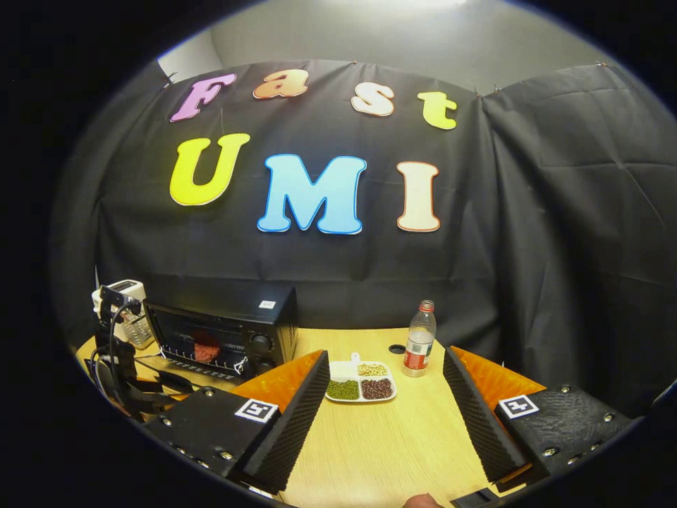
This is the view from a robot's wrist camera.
From the lens, point column 233, row 188 is about 66.4cm away.
The distance from the camera to point column 382, row 331 comes out to 63.7cm.
The distance from the camera to point column 344, row 421 is 28.6cm.
Point column 486, row 143 lies at roughly 69.5cm from the camera.
Point column 324, row 323 is at a depth of 69.1cm.
From the lens, point column 332, row 240 is about 69.0cm away.
Measured from the camera, point column 300, row 220 is 67.8cm away.
